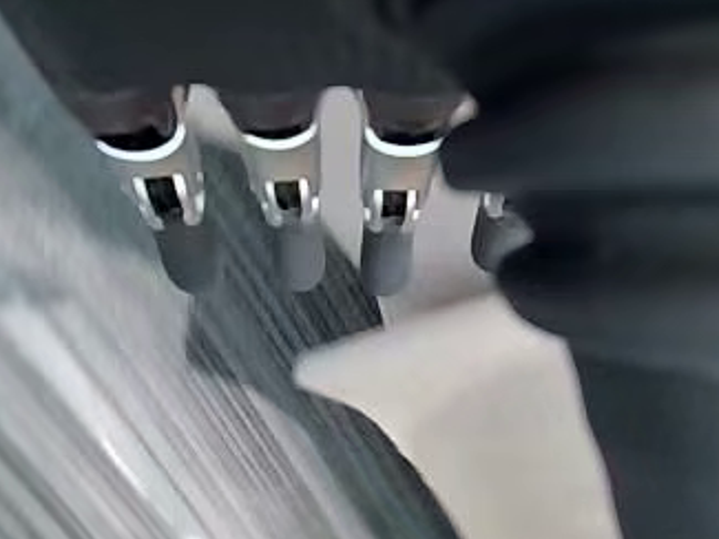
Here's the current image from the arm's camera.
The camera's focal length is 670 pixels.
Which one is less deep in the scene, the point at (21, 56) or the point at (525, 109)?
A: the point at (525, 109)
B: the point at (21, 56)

A: the point at (525, 109)

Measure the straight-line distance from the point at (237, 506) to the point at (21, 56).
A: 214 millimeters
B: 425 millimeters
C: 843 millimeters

B: 425 millimeters

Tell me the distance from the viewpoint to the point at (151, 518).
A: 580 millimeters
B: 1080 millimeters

A: 580 millimeters

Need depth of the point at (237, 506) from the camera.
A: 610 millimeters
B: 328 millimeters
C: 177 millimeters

A: 610 millimeters

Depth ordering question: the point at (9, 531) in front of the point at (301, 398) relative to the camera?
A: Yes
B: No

A: Yes

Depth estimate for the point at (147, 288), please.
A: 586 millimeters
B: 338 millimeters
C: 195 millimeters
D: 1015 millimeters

A: 586 millimeters

